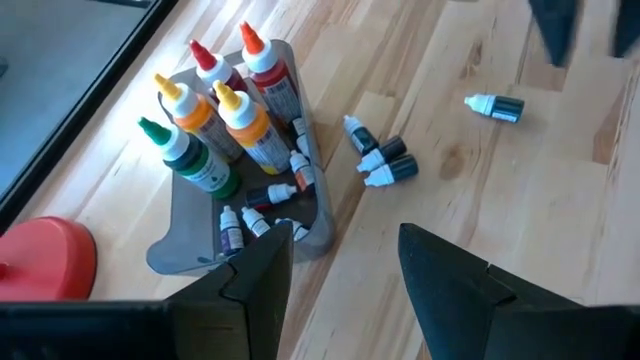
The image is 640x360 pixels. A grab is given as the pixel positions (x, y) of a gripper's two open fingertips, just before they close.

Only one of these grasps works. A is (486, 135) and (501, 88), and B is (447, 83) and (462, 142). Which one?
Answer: A

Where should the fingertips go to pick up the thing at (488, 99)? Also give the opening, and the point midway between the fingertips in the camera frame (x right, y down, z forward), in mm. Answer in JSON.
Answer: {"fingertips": [[486, 127], [500, 93]], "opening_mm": 39, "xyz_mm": [157, -66, 296]}

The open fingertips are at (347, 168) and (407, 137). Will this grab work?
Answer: Yes

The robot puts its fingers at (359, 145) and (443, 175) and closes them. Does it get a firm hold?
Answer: No

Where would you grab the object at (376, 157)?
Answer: [[343, 168], [414, 138]]

